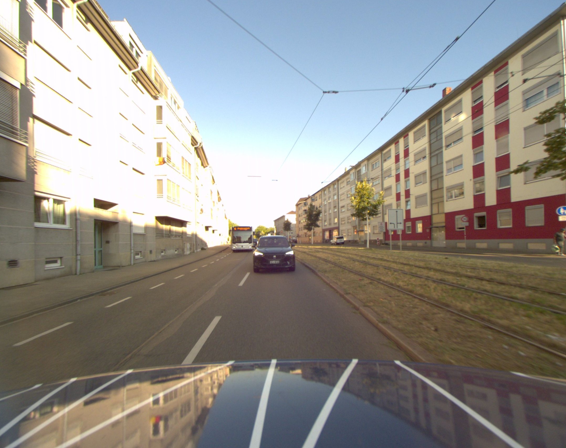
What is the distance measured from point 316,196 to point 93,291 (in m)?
71.7

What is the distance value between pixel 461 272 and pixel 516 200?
1651 cm

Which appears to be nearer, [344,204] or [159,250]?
[159,250]

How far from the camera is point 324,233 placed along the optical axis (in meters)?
69.1

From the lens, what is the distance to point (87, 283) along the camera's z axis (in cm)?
864

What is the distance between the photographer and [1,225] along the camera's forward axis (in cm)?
719

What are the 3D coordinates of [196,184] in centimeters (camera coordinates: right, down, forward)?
(-987, -442, 2715)

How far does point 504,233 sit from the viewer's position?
2045 centimetres

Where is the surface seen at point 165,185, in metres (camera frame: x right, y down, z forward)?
(-8.56, -2.73, 17.21)

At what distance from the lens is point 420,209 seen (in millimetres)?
30680

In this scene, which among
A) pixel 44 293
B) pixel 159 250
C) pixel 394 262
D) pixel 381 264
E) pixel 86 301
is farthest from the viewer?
pixel 159 250

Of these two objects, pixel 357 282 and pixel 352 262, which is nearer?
pixel 357 282

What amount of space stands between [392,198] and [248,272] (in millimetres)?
31974

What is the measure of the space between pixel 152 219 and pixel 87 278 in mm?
7459

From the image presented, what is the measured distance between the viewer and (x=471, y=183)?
23.6 metres

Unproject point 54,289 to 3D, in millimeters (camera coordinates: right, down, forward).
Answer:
(-7662, 2191, 7616)

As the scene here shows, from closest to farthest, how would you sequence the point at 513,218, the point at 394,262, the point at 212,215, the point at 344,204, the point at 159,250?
the point at 394,262
the point at 159,250
the point at 513,218
the point at 212,215
the point at 344,204

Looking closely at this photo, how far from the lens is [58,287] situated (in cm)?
784

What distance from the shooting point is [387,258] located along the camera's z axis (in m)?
13.6

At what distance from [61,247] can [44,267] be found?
3.11 ft

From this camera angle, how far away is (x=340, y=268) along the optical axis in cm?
1043

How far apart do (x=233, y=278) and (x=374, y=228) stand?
37.2m
